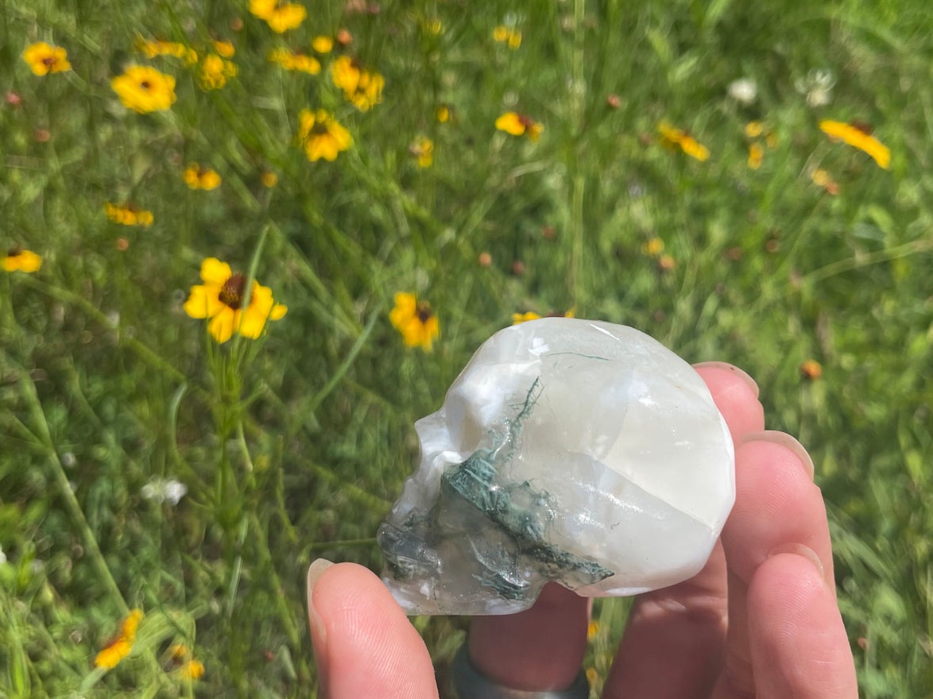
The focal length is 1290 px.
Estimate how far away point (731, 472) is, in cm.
37.8
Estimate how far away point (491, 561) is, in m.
0.366
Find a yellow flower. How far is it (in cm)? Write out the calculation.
Position in the image: (230, 302)
Endpoints: (192, 287), (276, 320)
Span in the image = √((276 - 192)² + (320 - 287)²) = 90 px
Real span ≈ 3.0 cm
Distance from the camera = focal length · real span / span in the image = 1290 · 3.0 / 90 = 43.0 cm
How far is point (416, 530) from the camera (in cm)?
37.9
